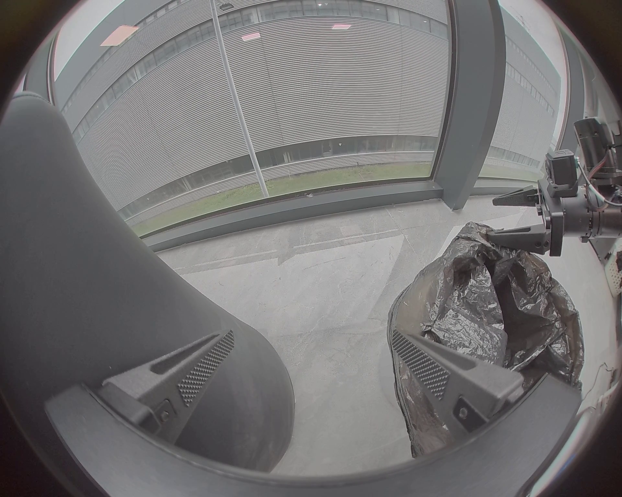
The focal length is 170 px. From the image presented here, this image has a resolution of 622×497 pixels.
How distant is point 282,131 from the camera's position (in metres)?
0.412

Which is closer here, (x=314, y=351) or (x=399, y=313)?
(x=399, y=313)

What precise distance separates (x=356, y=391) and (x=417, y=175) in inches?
27.81

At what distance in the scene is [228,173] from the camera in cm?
47.5

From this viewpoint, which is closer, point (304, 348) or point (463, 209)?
point (304, 348)

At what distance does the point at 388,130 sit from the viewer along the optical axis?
1.421 feet

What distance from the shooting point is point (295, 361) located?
0.957 ft

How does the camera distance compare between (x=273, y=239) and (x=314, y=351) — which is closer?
(x=314, y=351)

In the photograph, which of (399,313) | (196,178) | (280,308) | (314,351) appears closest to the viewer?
(399,313)

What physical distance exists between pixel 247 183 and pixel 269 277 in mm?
319

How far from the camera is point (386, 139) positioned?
17.94 inches

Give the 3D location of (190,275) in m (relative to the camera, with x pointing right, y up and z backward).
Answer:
(-0.383, -0.081, -0.458)

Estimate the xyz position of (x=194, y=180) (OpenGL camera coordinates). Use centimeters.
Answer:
(-38.7, 23.0, -46.3)

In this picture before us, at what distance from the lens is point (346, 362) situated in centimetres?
28.0

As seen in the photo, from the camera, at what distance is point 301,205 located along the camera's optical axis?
0.526m

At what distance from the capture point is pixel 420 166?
52.7 cm

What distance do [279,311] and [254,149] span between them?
0.451m

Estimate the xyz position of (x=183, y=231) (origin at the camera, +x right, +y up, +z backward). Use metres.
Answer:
(-0.482, 0.070, -0.537)

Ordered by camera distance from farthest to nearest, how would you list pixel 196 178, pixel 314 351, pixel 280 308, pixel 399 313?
1. pixel 196 178
2. pixel 280 308
3. pixel 314 351
4. pixel 399 313

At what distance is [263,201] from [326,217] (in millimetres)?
224

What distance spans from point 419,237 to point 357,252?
0.202m

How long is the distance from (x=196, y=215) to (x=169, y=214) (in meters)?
0.119

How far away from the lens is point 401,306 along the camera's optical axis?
107mm
